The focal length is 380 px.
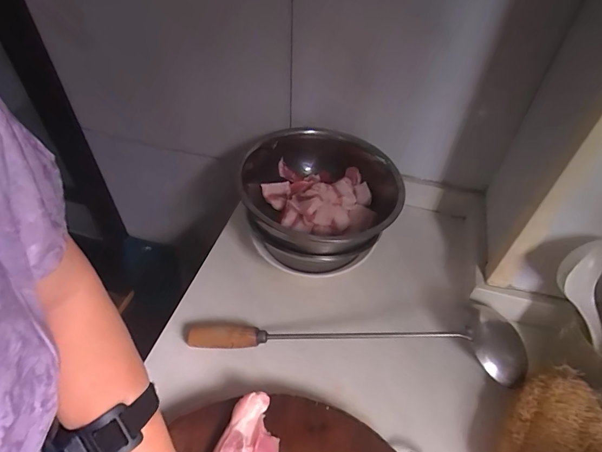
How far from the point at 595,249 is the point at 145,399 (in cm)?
47.9

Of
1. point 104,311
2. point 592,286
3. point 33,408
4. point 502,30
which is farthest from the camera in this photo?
point 502,30

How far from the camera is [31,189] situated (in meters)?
0.231

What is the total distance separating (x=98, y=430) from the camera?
28.8cm

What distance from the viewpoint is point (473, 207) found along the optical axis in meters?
0.659

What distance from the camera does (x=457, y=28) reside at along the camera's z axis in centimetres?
69.3

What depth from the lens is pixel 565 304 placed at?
0.499 meters

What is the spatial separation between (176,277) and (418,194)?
573 mm

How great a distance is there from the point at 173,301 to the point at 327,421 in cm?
58.1

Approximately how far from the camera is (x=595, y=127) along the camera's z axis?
0.350m

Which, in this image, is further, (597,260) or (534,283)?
(534,283)

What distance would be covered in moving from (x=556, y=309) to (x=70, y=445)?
0.563 meters

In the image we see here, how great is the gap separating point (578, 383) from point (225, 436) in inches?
15.02

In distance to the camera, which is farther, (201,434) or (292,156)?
(292,156)

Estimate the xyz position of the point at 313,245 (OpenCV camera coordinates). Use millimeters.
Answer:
(15, 24, 468)

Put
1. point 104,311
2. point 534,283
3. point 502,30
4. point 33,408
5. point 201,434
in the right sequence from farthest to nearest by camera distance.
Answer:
point 502,30 > point 534,283 > point 201,434 > point 104,311 > point 33,408

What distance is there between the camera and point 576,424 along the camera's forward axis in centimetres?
38.6

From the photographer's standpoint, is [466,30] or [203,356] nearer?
[203,356]

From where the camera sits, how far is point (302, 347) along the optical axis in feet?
1.543

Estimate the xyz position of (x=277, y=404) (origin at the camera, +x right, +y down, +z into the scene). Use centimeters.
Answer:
(-2.5, 19.1, 40.7)

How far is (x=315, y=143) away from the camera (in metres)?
0.599

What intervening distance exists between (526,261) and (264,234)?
33.3 cm

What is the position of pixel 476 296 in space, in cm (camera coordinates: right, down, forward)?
(24.0, 9.6, 51.9)
